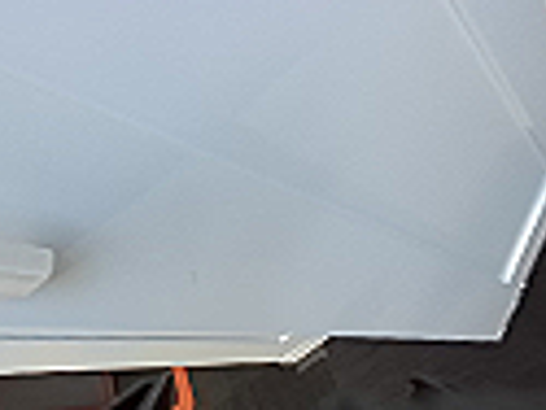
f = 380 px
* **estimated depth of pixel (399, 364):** 87.6cm
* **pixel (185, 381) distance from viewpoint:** 129.5cm
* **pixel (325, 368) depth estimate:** 98.0cm
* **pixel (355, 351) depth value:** 94.5cm
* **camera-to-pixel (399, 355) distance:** 88.0cm
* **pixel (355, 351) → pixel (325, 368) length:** 9.7cm
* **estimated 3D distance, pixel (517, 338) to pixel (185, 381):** 99.5cm
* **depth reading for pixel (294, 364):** 104.4cm
